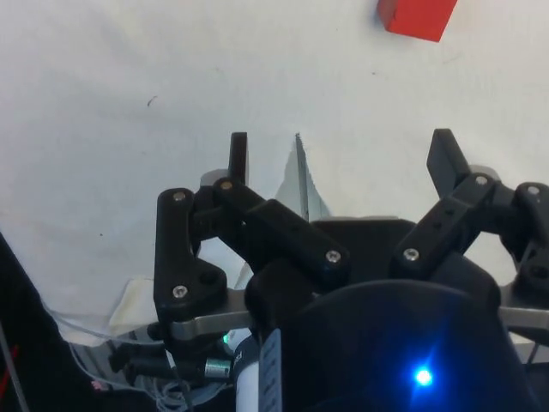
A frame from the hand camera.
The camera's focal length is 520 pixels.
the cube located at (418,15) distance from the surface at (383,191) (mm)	236
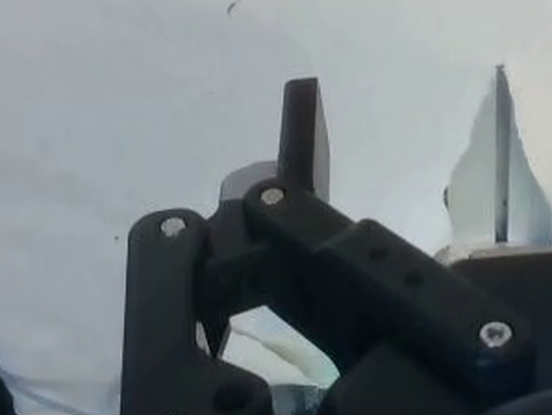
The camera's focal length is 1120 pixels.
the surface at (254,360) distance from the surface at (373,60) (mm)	283
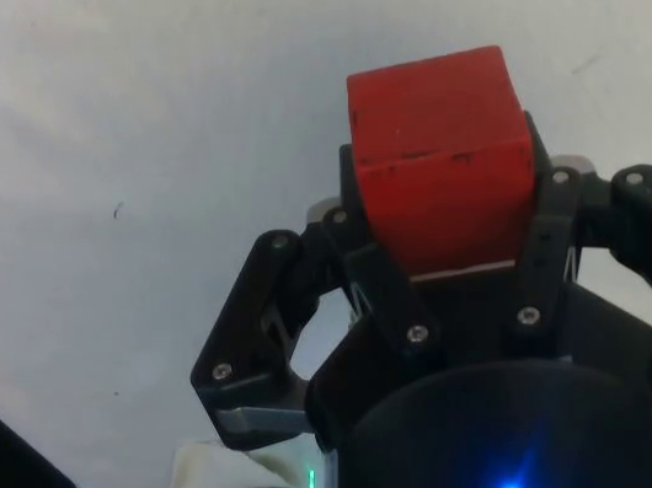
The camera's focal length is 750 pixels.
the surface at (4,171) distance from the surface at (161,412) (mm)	270
